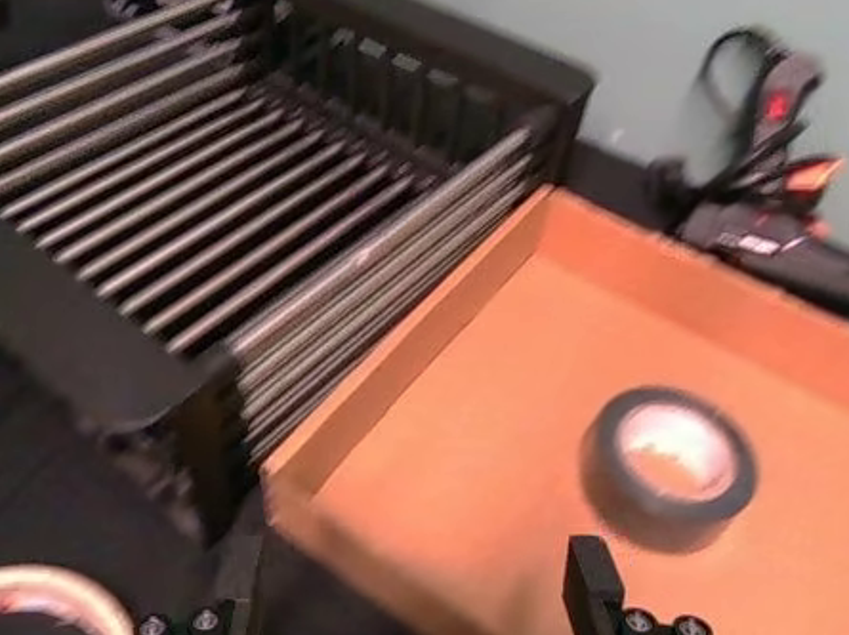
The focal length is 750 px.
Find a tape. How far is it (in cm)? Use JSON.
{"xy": [672, 470], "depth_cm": 30.0}
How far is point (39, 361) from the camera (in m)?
0.212
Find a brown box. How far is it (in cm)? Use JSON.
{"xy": [430, 483], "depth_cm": 29.0}
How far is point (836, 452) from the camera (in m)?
0.311
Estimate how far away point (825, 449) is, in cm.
31.2
